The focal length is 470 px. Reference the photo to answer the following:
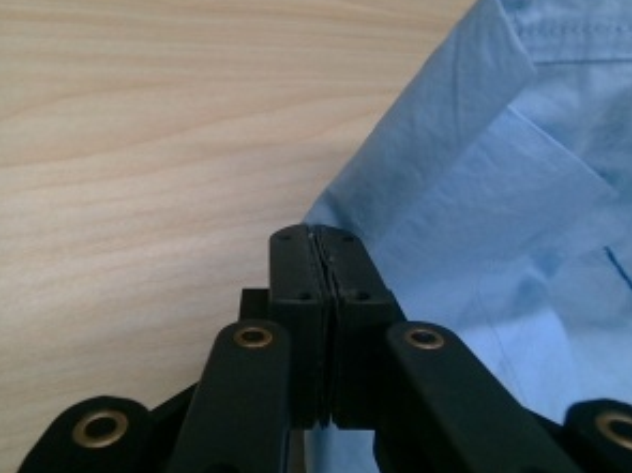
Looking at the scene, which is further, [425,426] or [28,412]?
[28,412]

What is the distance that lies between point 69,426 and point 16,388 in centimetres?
5.7

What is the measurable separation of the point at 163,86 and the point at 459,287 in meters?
0.117

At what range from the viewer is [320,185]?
0.519 feet

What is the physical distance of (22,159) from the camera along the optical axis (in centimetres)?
12.2

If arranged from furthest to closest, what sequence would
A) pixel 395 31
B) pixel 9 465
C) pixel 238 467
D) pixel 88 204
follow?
pixel 395 31
pixel 88 204
pixel 9 465
pixel 238 467

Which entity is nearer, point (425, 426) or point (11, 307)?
point (425, 426)

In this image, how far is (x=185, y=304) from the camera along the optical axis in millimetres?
122

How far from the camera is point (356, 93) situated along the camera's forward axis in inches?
7.32

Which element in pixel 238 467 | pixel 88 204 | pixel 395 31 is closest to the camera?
pixel 238 467

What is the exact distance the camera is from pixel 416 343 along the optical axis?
7.2 centimetres

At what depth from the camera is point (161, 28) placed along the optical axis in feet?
0.541

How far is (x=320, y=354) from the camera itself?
0.082m

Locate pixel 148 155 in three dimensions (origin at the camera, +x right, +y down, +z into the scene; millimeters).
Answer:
(-51, -25, 138)

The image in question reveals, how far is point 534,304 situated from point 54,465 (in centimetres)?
15.5

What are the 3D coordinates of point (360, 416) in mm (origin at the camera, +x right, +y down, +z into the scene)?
(8, 32, 84)

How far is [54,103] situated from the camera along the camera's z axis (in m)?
0.134

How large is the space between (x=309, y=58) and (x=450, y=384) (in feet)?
0.503

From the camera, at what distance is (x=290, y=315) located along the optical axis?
0.080 m

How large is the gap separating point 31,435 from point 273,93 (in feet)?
0.426

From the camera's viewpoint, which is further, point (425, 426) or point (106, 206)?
point (106, 206)

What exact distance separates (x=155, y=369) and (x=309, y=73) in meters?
0.124

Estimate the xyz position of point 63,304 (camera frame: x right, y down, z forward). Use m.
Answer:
(-0.063, 0.017, 0.110)
